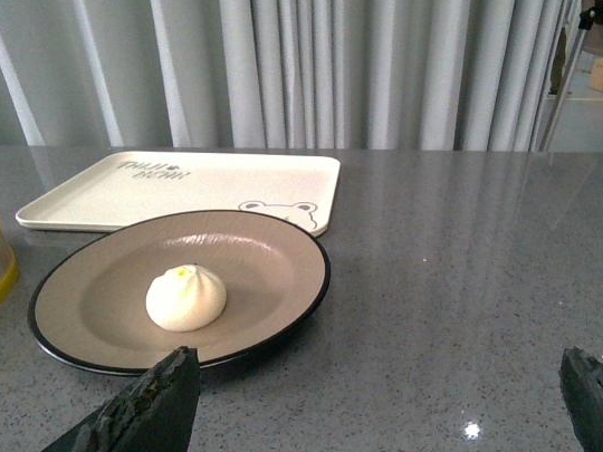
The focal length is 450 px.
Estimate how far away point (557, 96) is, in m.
1.08
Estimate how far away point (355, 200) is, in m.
0.60
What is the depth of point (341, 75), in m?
0.72
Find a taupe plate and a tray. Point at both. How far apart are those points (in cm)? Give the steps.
Taupe plate: pixel (89, 319), depth ≈ 32.1 cm
Tray: pixel (131, 188), depth ≈ 62.7 cm
Difference across the image ≈ 18.3 cm
Depth difference = 62.7 - 32.1 = 30.6 cm
Distance = sqrt(difference across the image^2 + depth difference^2) = sqrt(18.3^2 + 30.6^2) = 35.7 cm
